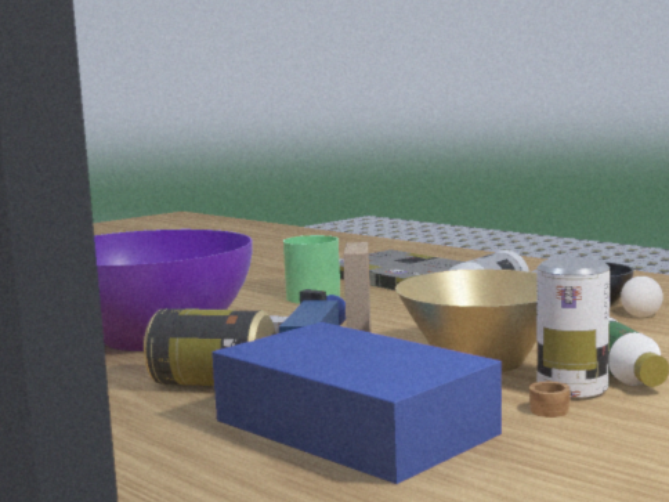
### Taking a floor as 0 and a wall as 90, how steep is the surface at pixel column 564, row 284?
90 deg

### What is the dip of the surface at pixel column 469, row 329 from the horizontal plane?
60 deg

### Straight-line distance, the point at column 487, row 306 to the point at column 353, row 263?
19.1 cm

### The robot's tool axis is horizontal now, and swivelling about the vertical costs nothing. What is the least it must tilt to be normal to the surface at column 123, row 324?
37 deg

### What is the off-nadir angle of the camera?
80 deg

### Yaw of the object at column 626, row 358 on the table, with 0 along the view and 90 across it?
9 deg

